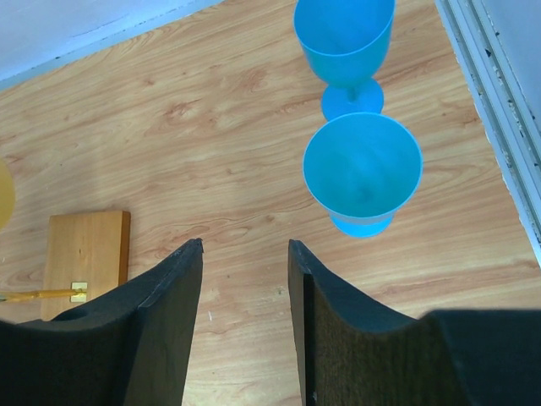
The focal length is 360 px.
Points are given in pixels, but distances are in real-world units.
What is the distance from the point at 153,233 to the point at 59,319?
42.7 centimetres

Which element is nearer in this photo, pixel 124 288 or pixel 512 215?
pixel 124 288

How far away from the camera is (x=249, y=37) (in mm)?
503

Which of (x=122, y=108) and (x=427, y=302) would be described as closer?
(x=427, y=302)

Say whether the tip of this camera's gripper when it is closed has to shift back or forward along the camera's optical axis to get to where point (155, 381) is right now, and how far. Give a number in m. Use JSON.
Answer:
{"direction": "back", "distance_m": 0.068}

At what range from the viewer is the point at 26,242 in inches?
20.66

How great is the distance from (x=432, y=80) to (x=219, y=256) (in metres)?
0.331

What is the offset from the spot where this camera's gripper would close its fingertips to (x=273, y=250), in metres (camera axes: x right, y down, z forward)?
(0.014, 0.038, 0.288)

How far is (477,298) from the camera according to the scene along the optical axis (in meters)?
0.377

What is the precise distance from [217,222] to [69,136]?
0.934ft

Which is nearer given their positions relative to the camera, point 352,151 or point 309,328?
point 309,328

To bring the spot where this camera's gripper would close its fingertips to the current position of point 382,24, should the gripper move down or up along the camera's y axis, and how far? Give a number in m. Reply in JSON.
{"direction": "up", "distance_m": 0.174}

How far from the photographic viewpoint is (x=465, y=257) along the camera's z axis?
0.388m

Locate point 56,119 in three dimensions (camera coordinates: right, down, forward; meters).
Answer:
(-0.338, -0.131, 0.557)

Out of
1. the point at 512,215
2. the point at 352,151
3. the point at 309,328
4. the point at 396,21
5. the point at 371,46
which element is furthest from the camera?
the point at 396,21

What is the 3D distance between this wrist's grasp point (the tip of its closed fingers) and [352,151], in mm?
210

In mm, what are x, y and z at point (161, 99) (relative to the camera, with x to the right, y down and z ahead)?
(-159, -150, 518)

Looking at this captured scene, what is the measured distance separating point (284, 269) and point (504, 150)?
0.943ft

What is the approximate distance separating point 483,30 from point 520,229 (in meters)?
0.264

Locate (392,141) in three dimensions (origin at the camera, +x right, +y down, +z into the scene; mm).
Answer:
(97, -49, 293)

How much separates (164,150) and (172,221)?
3.97 inches

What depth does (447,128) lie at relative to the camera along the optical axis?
417mm

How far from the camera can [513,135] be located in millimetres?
420

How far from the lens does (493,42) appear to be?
0.464 m

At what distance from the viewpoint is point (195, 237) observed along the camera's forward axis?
0.464m

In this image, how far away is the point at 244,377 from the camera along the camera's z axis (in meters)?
0.415

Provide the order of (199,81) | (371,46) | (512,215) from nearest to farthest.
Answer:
1. (371,46)
2. (512,215)
3. (199,81)
